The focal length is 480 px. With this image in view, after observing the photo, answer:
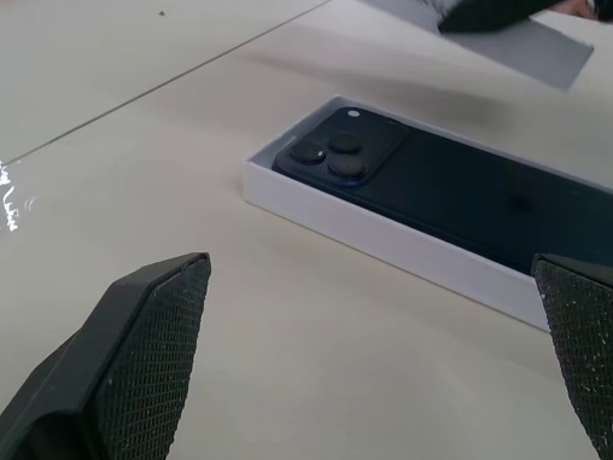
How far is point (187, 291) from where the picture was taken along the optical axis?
9.1 centimetres

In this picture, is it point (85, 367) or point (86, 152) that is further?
point (86, 152)

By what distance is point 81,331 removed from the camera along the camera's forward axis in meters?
0.067

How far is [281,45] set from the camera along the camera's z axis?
0.367 meters

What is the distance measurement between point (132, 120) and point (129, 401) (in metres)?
0.218

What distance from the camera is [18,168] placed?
0.216 metres

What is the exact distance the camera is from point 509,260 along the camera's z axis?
0.169m

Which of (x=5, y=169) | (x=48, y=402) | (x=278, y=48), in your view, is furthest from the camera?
(x=278, y=48)

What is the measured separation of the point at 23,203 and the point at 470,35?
226 mm

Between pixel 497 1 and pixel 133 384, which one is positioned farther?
pixel 497 1

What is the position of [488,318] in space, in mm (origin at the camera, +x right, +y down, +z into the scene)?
(66, 32, 171)

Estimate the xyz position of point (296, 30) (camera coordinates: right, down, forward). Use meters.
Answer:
(-0.009, -0.166, 0.395)

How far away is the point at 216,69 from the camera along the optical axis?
318 millimetres

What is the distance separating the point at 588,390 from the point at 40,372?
0.084 m

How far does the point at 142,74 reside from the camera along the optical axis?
0.301 m

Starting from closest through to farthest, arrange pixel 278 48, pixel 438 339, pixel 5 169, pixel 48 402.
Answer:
pixel 48 402 < pixel 438 339 < pixel 5 169 < pixel 278 48

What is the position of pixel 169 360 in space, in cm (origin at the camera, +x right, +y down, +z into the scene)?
(-2.3, 2.2, 8.1)

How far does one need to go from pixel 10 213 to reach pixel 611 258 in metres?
0.237

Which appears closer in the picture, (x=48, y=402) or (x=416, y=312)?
(x=48, y=402)

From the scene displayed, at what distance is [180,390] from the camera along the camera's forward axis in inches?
3.37

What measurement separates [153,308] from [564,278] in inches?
2.90

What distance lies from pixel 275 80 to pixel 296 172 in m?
0.134

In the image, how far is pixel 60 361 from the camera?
6.3cm
